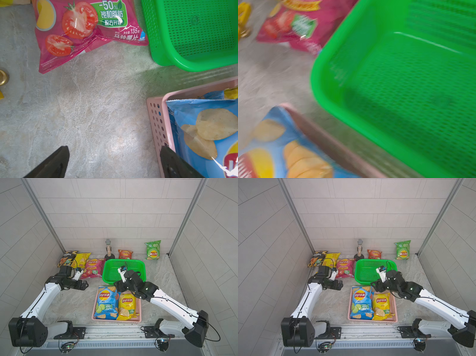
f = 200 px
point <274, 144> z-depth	0.216 m
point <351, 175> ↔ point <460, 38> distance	0.314 m
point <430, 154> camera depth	0.338 m
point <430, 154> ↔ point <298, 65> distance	0.311 m
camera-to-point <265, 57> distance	0.467 m
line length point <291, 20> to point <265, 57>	0.137 m
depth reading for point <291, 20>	0.390 m
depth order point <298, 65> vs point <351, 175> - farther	point <298, 65>
